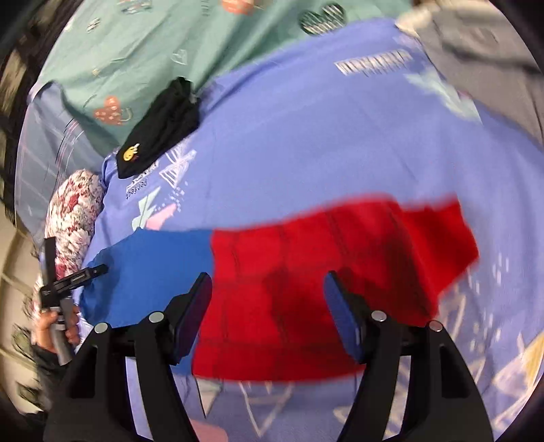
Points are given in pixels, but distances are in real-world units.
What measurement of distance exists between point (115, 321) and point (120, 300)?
0.127 ft

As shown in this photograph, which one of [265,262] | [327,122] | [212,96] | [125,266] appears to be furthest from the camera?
[212,96]

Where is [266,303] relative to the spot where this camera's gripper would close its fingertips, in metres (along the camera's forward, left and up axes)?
(0.023, 0.004, -0.026)

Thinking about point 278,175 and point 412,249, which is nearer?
point 412,249

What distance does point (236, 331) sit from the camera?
0.15m

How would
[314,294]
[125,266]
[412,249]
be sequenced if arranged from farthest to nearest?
[125,266] > [314,294] > [412,249]

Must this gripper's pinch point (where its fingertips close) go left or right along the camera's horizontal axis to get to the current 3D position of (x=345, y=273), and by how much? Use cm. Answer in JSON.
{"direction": "right", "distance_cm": 4.9}

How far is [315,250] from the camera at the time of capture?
0.15 meters

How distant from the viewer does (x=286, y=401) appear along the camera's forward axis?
10.7 centimetres

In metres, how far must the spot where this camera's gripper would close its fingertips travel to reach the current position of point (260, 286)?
0.04

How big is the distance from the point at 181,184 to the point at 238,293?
271 mm

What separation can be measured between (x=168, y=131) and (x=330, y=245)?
44.2 cm

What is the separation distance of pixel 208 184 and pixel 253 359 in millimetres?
257

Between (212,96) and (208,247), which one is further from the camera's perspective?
(212,96)

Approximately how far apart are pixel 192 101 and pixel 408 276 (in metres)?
0.53

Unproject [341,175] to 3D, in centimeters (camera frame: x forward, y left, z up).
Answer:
(20.4, -7.5, 4.8)

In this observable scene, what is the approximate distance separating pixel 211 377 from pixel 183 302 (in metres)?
0.11

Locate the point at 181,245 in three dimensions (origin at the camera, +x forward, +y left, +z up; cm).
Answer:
(25.1, 11.3, -3.1)

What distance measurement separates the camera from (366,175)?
0.19 meters

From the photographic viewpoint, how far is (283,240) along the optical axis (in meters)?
0.18

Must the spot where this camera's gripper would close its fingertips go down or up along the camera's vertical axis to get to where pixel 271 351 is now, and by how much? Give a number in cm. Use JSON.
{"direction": "down", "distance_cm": 5.6}

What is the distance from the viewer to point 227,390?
129mm

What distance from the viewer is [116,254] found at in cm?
32.1

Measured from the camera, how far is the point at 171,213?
333 millimetres

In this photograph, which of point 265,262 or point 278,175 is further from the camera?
point 278,175

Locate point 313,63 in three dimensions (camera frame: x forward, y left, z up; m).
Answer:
(0.341, -0.094, 0.335)

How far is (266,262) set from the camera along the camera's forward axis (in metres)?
0.18
